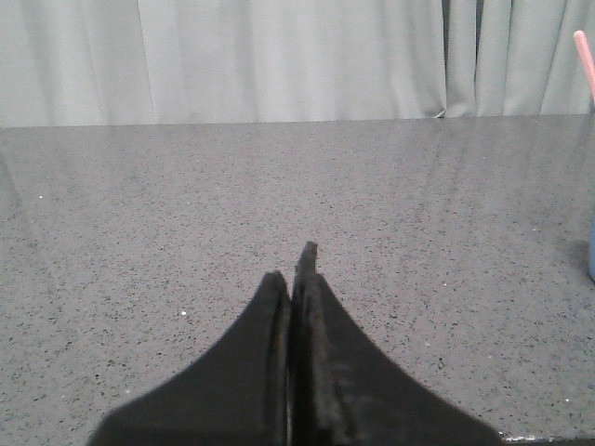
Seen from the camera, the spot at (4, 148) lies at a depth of 734 mm.
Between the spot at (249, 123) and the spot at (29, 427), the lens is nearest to the spot at (29, 427).
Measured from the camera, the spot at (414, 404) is 65 mm away.
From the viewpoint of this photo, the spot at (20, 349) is 346 mm away.
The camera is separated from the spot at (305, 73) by 812 mm.
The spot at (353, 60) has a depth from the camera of 798 mm.
